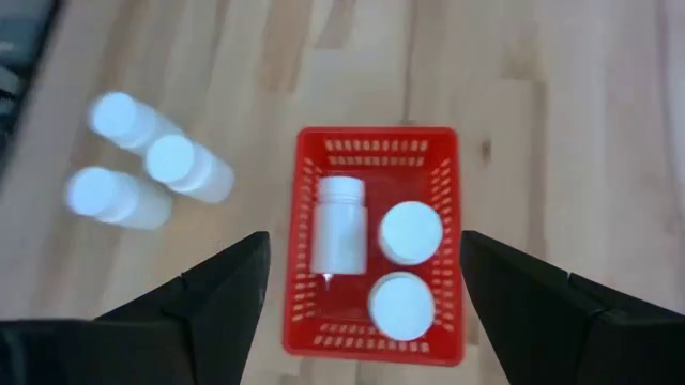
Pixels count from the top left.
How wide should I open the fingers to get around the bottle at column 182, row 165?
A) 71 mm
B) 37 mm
B)

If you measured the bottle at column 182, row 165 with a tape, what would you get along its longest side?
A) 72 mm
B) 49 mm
A)

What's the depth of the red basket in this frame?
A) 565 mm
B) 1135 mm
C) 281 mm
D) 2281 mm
C)

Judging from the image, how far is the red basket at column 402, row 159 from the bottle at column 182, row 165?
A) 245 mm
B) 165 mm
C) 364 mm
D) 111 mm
B)

